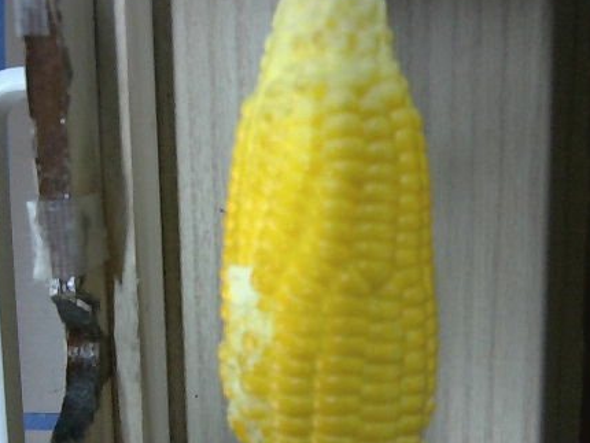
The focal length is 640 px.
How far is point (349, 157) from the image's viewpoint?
0.119 metres

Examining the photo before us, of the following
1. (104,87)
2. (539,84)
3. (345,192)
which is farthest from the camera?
(539,84)

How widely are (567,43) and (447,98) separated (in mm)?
45

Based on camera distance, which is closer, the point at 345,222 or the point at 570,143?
the point at 345,222

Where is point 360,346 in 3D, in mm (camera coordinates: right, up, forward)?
(12, -24, 121)

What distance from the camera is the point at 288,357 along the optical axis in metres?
0.121

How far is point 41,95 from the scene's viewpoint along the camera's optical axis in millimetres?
159

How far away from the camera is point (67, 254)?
16.2 cm

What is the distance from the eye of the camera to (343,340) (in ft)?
0.395

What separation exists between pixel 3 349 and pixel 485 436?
0.569 ft

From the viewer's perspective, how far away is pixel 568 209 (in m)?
0.230

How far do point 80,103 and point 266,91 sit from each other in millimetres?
67

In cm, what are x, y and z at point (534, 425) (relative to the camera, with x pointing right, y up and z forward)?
(8.9, -7.6, 23.6)

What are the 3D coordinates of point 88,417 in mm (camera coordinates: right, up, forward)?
(-58, -55, 174)

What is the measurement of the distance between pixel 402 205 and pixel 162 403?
0.137m

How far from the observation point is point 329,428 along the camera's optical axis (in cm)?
12.2

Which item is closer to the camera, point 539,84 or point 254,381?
point 254,381

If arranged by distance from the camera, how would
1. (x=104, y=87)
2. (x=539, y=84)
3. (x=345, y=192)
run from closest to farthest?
1. (x=345, y=192)
2. (x=104, y=87)
3. (x=539, y=84)

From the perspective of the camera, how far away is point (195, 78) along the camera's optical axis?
0.743ft

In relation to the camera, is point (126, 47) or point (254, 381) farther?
point (126, 47)

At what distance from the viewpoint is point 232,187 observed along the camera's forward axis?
0.133 meters

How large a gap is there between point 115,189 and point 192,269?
53mm

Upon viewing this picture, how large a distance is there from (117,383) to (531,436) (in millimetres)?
152
